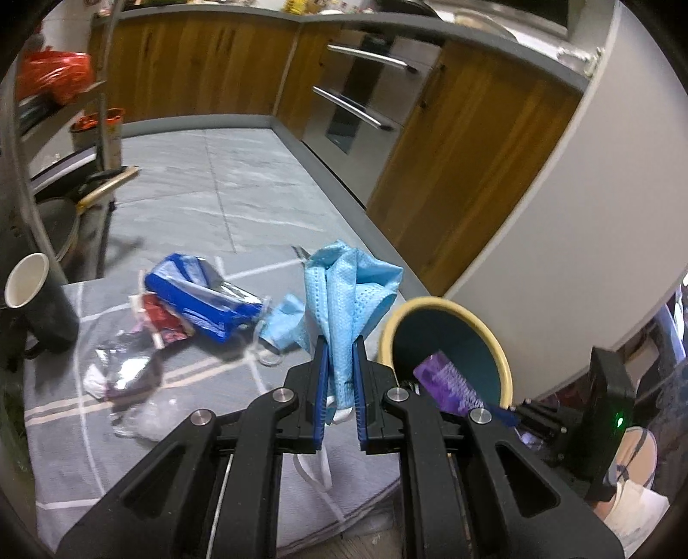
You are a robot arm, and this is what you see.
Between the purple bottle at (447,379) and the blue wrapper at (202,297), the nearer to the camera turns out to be the purple bottle.
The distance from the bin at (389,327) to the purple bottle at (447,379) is 16.2 cm.
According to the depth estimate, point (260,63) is 106.7 cm from the camera.
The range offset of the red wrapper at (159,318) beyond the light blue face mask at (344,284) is 15.3 cm.
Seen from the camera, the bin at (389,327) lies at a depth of 36.5 cm.
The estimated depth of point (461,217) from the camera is 58.2 cm.
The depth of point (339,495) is 22.3 cm.
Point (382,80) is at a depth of 66.5 cm.
